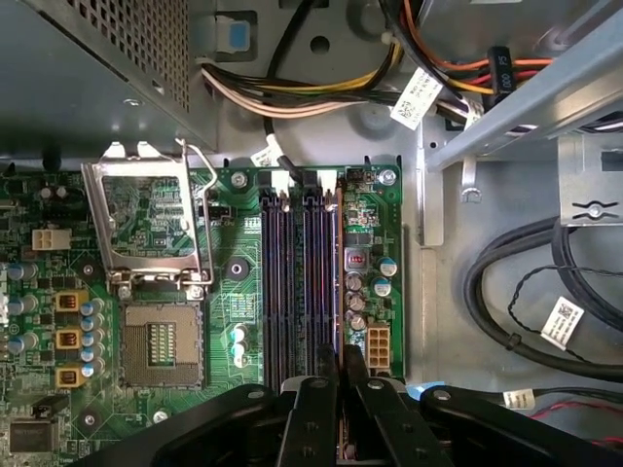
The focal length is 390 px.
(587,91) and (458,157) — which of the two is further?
(458,157)

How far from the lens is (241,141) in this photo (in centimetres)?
19.9

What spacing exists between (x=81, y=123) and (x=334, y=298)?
12.6 cm

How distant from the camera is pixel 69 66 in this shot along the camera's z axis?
98 millimetres

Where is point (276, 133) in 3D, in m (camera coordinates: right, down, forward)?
(-0.018, -0.054, 0.198)

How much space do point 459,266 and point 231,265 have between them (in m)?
0.12

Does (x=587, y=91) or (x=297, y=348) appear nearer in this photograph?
(x=587, y=91)

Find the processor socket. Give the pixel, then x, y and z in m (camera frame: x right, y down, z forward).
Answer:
[161,340], at (-0.074, 0.050, 0.189)

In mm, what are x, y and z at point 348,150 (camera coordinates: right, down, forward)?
(19, -45, 198)

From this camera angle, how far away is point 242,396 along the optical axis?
0.340 feet

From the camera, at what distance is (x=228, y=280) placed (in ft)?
0.62

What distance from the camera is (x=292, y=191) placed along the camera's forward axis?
177 mm

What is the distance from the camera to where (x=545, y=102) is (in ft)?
0.30

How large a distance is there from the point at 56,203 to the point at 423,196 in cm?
18.2

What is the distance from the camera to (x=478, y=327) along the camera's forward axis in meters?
0.20

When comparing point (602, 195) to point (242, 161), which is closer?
point (602, 195)

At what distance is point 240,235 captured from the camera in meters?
0.19

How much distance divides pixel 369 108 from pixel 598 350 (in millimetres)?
171
